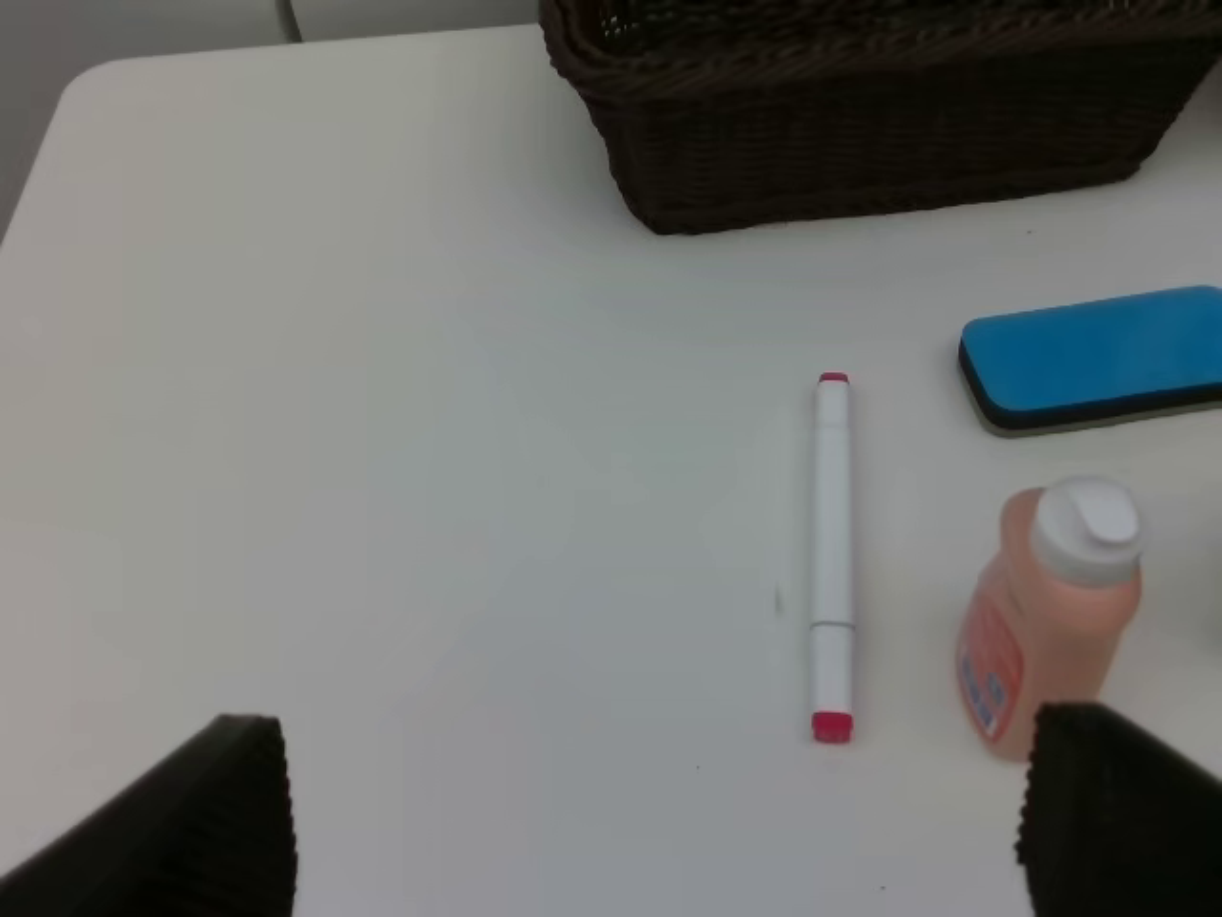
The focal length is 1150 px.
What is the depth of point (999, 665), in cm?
34.1
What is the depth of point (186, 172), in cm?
58.3
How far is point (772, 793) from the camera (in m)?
0.367
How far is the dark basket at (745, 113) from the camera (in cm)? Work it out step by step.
Physical size ≈ 24.8 cm
Opposite edges: (592, 116), (1175, 116)
Size in the image = 1175 - 592 = 583 px
Depth = focal length * physical size / size in the image = 1150 * 24.8 / 583 = 48.9 cm
